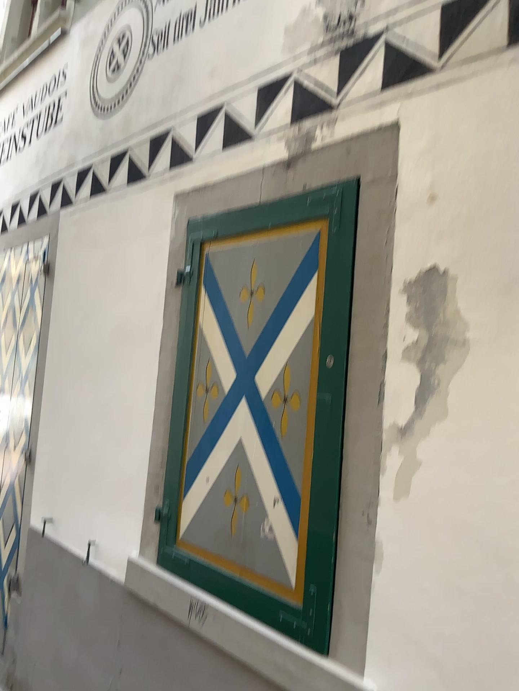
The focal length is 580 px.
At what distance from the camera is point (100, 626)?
2.64 metres

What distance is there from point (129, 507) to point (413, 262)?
1.76m

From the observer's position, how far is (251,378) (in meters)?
2.16

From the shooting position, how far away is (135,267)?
2885mm

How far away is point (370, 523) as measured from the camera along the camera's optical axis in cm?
170

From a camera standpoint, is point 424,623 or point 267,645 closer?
point 424,623

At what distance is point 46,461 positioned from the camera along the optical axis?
338 centimetres

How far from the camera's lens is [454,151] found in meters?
1.64

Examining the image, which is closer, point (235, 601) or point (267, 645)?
point (267, 645)

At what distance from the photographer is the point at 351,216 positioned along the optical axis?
191 centimetres

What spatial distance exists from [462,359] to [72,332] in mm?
2419

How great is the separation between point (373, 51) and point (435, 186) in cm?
58

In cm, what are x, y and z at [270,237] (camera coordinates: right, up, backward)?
(4, 38, -219)

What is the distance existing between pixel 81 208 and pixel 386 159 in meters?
2.23

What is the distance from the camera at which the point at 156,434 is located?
261cm

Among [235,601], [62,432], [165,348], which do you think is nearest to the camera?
[235,601]

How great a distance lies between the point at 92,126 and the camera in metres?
3.55

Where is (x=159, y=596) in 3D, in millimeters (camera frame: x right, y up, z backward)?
(-401, -1048, -2330)

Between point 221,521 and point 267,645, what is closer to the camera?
point 267,645

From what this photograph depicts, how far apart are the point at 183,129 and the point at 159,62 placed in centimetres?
58

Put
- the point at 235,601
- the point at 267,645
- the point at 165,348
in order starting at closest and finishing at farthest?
the point at 267,645 → the point at 235,601 → the point at 165,348

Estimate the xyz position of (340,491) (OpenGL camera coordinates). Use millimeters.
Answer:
(255, -476, -1787)

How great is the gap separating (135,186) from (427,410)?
6.68 feet
